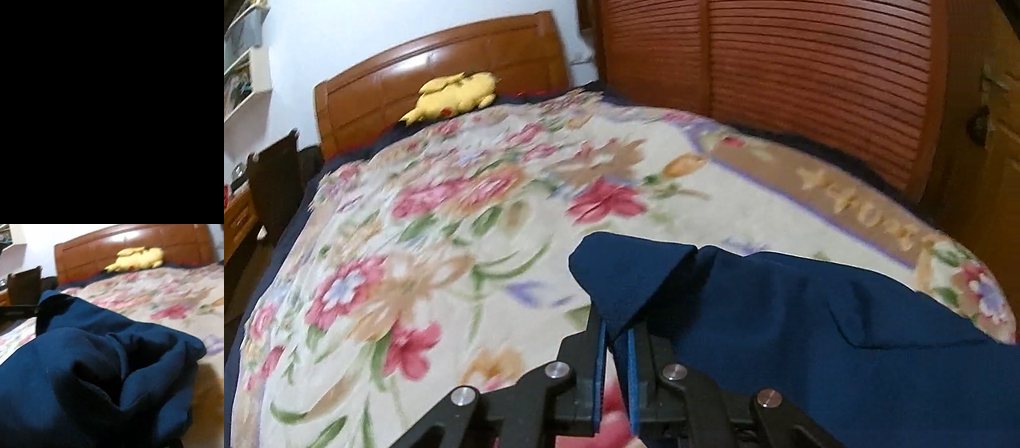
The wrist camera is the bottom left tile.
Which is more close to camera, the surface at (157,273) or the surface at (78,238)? the surface at (157,273)
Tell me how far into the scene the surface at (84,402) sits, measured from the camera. 0.3ft
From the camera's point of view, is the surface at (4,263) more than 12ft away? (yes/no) no
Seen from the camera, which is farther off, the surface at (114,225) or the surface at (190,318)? the surface at (114,225)
